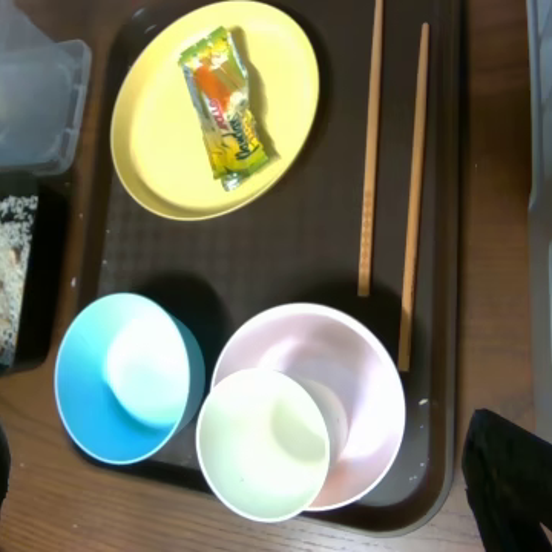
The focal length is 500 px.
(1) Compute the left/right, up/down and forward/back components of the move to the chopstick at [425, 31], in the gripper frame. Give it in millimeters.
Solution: Move 136 mm to the right, 82 mm up and 308 mm forward.
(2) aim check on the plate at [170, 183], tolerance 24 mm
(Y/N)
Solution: N
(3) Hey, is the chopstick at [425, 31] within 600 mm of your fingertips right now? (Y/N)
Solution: Y
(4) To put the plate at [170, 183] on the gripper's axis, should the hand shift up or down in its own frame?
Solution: In the end effector's frame, the vertical direction toward the plate at [170, 183] is down.
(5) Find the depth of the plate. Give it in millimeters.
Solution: About 416 mm from the camera.
